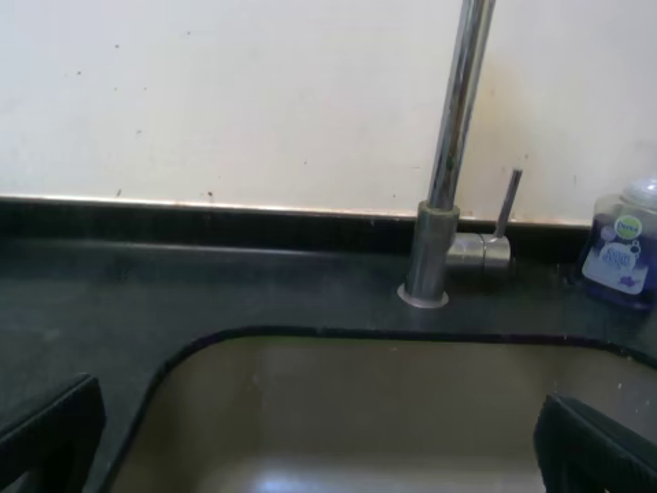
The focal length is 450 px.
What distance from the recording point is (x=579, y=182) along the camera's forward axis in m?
0.52

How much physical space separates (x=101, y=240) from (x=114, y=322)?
0.16 meters

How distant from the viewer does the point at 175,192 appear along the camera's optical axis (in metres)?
0.51

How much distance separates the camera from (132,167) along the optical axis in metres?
0.49

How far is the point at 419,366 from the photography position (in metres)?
0.41

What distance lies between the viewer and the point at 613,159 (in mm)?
507

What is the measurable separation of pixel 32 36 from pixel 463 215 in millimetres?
488

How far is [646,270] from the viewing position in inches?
17.17

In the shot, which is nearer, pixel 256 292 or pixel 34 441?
pixel 34 441

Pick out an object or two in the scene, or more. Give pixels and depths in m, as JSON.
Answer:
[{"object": "faucet", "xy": [452, 165], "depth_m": 0.381}, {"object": "purple soap bottle", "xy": [630, 238], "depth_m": 0.434}]

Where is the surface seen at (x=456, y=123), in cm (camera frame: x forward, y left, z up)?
(36.4, -10.3, 9.9)

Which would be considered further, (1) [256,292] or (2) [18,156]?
(2) [18,156]

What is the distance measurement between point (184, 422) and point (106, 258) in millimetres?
219

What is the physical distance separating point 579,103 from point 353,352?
355 millimetres

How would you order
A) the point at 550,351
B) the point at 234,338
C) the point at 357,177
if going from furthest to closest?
the point at 357,177 → the point at 550,351 → the point at 234,338

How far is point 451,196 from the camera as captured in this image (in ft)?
1.30

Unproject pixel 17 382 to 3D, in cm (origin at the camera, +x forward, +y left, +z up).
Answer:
(31.9, 22.7, -9.9)

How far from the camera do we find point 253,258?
0.51 metres
